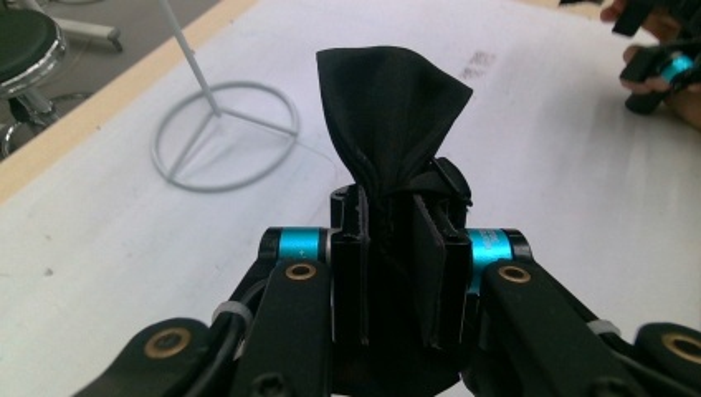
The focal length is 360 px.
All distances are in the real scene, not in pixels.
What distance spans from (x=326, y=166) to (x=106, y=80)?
153.3 centimetres

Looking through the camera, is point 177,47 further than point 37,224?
Yes

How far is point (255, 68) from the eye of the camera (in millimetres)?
388

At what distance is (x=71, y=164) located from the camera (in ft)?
1.062

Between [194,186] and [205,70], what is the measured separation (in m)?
0.159

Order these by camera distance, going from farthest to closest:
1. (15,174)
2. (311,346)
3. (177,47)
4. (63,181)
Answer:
(177,47)
(15,174)
(63,181)
(311,346)

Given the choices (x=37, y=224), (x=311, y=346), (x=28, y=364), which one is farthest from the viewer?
(x=37, y=224)

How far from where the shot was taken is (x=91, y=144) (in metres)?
0.336

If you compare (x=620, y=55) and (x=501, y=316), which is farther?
(x=620, y=55)

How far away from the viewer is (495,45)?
39.4 centimetres

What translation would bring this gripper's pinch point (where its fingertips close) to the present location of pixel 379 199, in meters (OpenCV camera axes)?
(-0.003, -0.007, -0.029)

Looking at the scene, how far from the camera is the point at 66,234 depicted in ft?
0.935

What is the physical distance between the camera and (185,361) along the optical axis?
0.053 metres

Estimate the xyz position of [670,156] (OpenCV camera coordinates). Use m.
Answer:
(0.271, -0.036, 0.302)

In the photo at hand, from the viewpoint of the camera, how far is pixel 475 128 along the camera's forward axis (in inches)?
12.90

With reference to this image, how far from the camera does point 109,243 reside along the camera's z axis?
279 mm

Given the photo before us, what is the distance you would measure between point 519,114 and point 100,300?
37.8cm

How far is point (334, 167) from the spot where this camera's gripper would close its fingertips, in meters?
0.200

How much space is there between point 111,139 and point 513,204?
1.198 ft

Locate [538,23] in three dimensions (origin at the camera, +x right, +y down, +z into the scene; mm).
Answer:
(217, -202, 412)

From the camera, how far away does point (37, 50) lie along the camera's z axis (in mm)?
828

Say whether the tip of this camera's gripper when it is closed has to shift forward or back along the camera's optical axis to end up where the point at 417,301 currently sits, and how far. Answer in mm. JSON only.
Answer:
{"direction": "back", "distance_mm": 30}

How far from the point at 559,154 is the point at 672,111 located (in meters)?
0.127

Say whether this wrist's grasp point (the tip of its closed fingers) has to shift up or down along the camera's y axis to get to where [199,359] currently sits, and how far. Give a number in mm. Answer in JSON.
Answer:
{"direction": "down", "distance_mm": 17}

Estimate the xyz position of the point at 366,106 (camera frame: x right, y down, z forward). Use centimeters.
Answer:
(0.4, -2.2, 8.7)

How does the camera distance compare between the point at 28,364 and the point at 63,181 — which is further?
the point at 63,181

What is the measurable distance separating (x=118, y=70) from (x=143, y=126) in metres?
1.418
